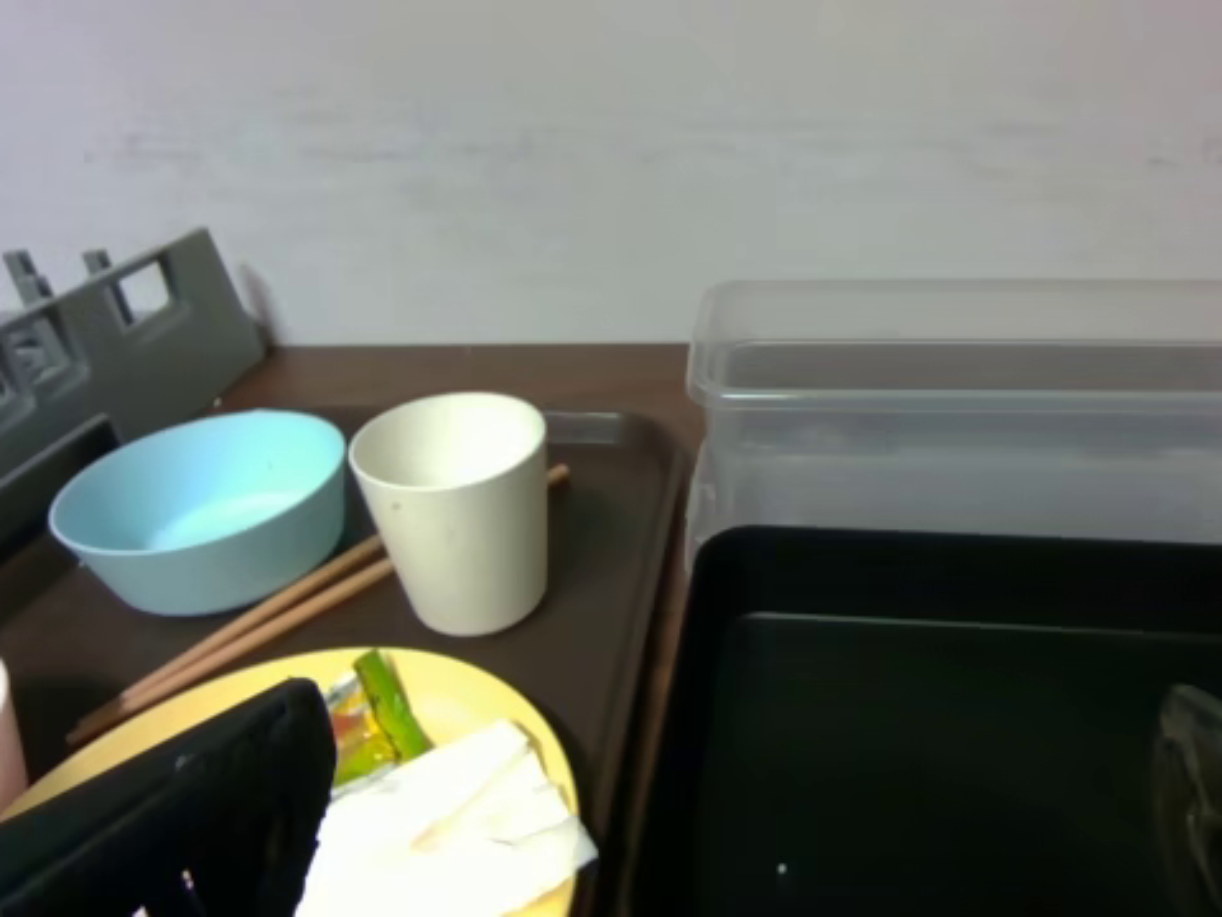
For the plate near column 462, row 699 to end up where the small white cup near column 449, row 449 is, the camera-frame move is 20 mm left, 94 mm up and 46 mm forward.
Horizontal move in the image needed to bring the brown tray near column 77, row 645 to the plate near column 462, row 699: right.
The small white cup is the target; the vertical direction the brown tray near column 77, row 645 needs to travel in the image is up.
